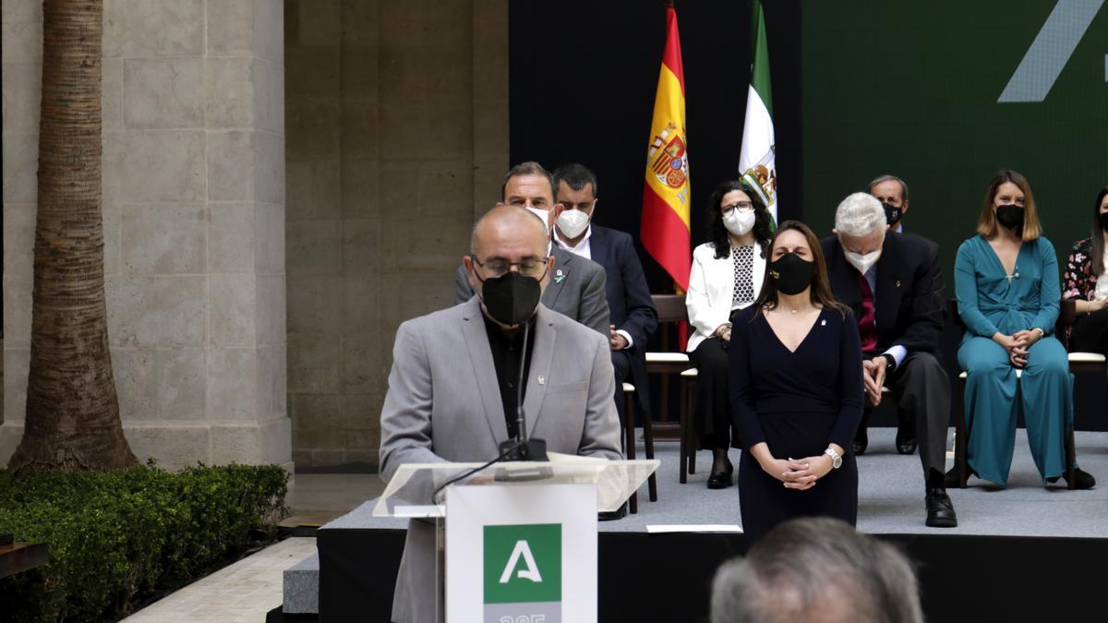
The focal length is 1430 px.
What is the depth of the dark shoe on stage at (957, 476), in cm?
647.3
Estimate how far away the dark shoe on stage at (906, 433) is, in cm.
754.7
